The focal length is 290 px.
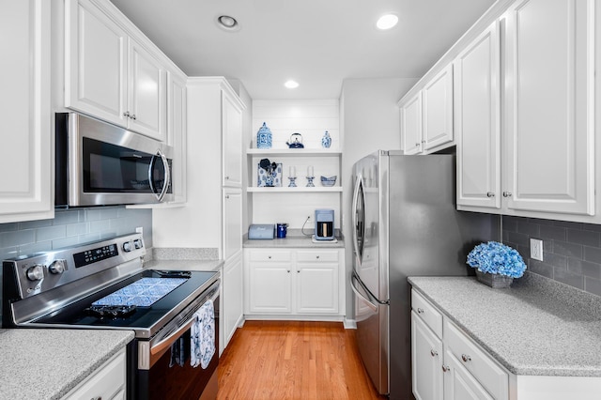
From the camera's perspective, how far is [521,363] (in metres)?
0.98

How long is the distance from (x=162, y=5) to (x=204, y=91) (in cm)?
61

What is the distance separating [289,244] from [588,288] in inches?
92.6

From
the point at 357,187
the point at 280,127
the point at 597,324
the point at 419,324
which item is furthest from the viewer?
the point at 280,127

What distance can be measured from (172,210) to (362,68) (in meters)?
2.24

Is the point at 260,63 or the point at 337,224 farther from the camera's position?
the point at 337,224

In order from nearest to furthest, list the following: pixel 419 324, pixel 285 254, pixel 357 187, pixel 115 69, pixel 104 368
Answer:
1. pixel 104 368
2. pixel 115 69
3. pixel 419 324
4. pixel 357 187
5. pixel 285 254

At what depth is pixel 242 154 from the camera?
3.19 meters

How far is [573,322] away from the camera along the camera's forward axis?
1.26 meters

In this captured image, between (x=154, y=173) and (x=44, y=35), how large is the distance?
0.83 meters

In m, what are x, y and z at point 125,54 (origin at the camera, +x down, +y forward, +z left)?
(-0.80, 1.59, 0.96)

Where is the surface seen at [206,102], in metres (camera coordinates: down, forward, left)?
(-0.79, 2.36, 0.77)

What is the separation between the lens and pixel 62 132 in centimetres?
118

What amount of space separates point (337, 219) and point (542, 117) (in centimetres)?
256

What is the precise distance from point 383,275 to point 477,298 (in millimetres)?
566

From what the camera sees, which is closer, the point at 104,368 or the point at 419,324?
the point at 104,368

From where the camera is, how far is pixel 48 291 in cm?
135

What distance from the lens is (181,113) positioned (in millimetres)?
2281

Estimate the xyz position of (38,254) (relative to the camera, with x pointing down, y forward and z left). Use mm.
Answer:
(252, 1327, 1200)

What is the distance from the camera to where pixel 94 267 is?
1.63m

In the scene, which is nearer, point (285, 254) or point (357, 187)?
point (357, 187)

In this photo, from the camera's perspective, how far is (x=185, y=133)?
234 cm

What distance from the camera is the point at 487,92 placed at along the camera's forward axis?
5.21ft
